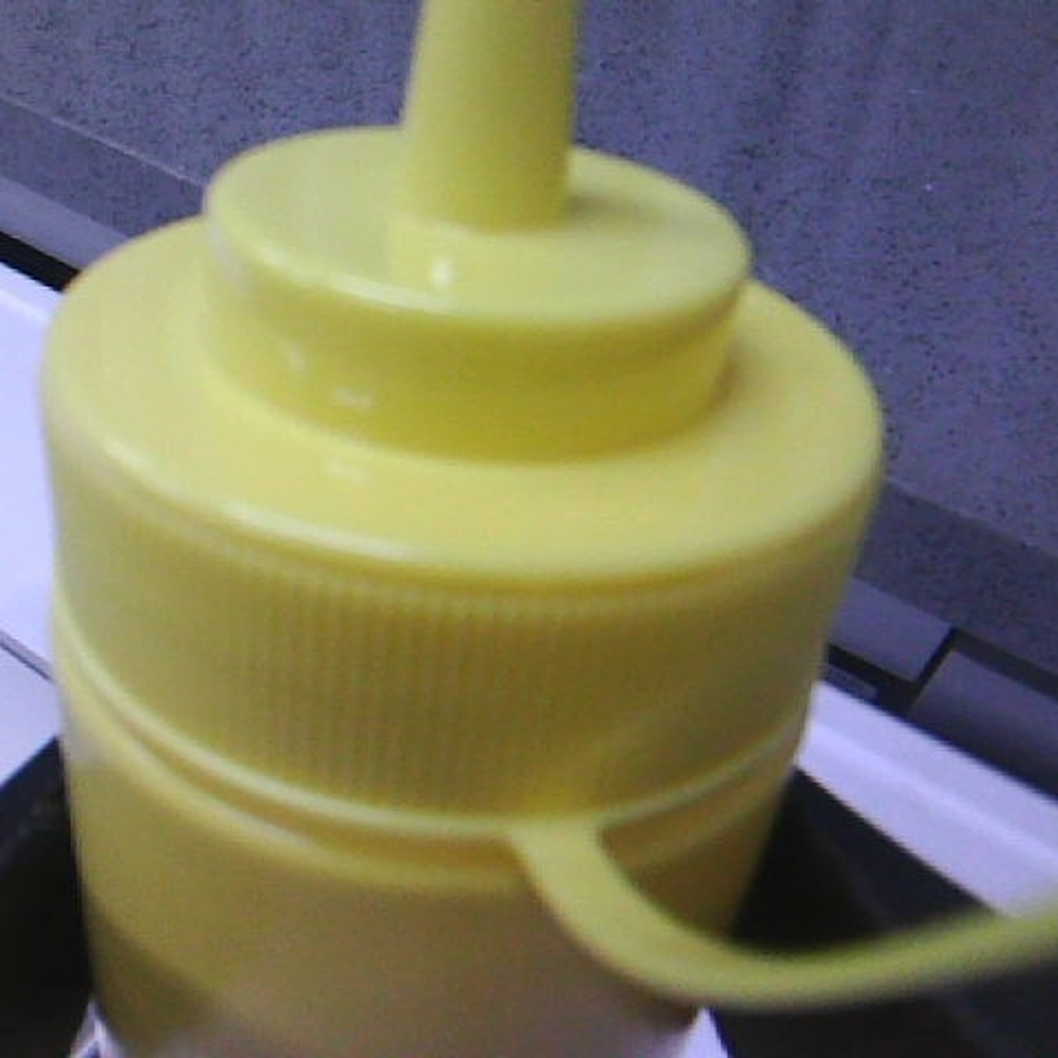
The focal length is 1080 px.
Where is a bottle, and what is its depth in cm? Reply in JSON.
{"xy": [466, 494], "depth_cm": 6.4}
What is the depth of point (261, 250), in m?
0.068
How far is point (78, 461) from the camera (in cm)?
6.8
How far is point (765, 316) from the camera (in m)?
0.087
